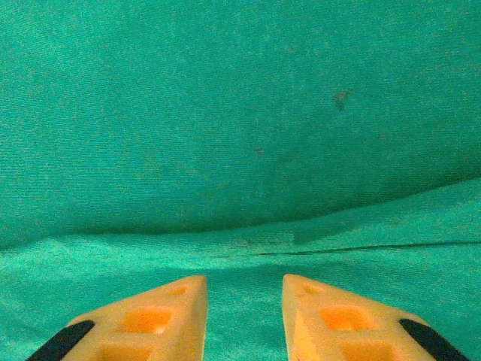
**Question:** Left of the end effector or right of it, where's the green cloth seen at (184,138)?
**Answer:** left

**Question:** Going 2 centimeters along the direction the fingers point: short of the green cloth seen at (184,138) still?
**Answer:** Yes

